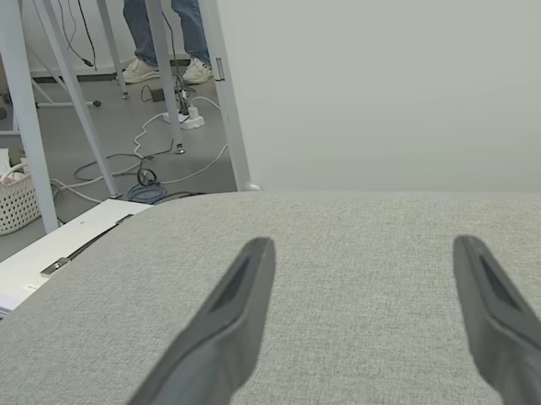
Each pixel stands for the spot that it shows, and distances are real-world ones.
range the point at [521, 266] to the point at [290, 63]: 0.476 meters
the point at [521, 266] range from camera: 0.298 meters
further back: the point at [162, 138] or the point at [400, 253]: the point at [162, 138]
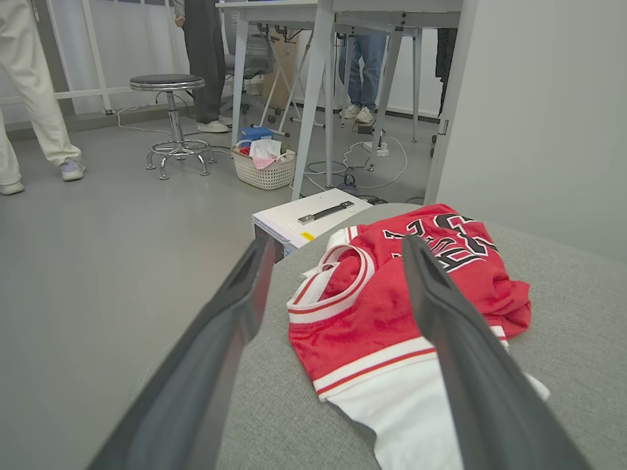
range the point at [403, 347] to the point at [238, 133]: 1.677 meters
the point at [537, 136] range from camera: 0.596 meters
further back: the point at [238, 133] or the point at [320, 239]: the point at [238, 133]
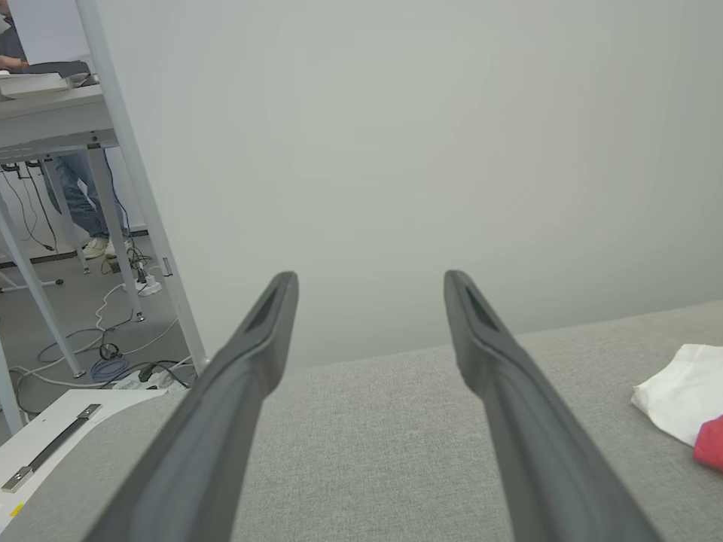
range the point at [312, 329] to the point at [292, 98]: 0.399 meters
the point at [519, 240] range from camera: 0.639 meters
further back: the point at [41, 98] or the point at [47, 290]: the point at [47, 290]
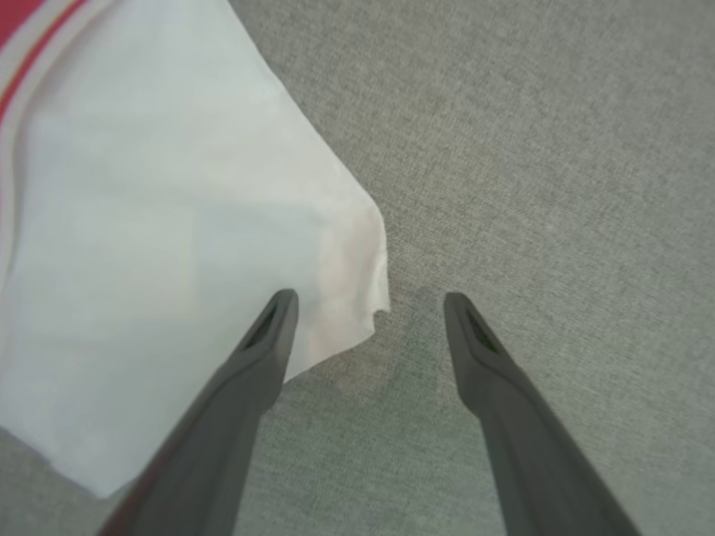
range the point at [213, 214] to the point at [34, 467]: 0.098 meters
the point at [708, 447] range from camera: 0.150 meters
